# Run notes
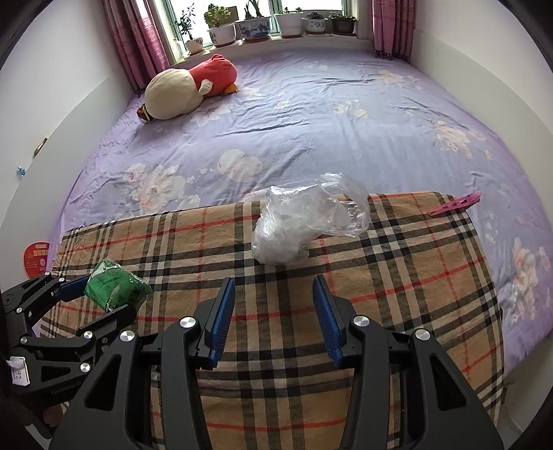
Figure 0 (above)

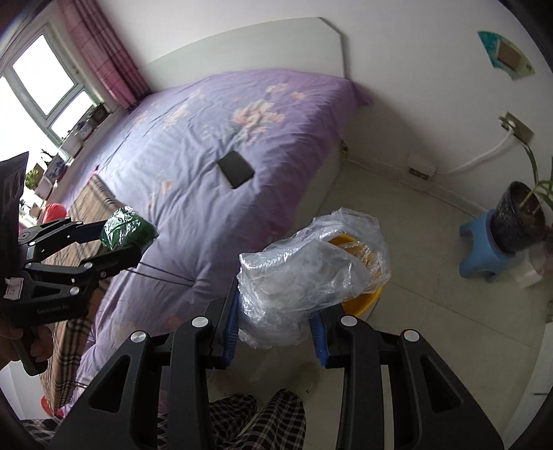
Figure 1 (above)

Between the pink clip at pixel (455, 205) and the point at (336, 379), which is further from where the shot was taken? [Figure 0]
pink clip at pixel (455, 205)
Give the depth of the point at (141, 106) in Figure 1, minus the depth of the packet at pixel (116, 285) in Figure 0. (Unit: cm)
124.2
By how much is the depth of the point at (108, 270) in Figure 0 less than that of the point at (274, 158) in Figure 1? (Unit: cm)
41.0
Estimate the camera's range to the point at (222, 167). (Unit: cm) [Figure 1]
61.2
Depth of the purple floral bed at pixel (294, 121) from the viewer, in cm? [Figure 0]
68.7
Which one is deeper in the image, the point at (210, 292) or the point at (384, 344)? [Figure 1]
point at (210, 292)
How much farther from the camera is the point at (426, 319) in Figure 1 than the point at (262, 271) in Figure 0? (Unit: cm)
49.3
